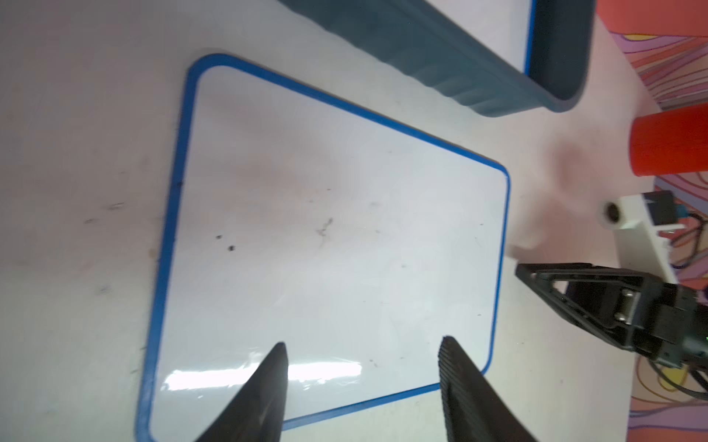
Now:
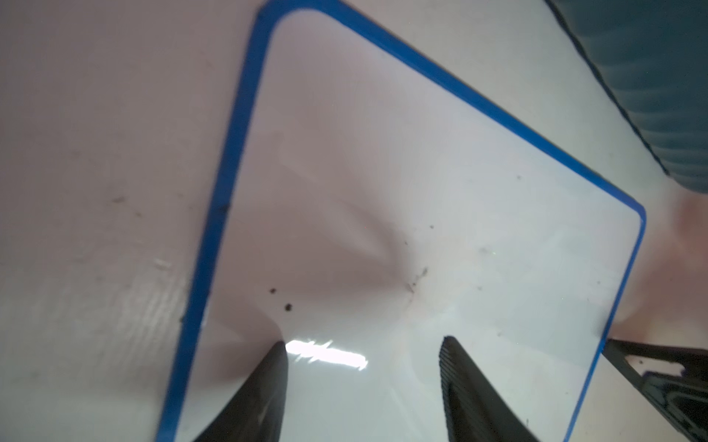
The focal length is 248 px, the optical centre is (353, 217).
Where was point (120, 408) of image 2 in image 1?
out of view
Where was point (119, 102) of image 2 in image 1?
out of view
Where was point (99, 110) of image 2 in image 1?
out of view
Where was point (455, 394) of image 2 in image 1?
on the gripper
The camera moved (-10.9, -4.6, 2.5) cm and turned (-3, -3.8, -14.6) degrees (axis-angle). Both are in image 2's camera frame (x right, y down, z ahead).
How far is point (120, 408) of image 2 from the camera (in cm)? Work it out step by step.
Same point in image 1: out of view, so can't triangulate
Depth by eye: about 8.2 cm
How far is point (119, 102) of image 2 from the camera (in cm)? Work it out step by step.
Same point in image 1: out of view, so can't triangulate
Depth by eye: about 6.9 cm
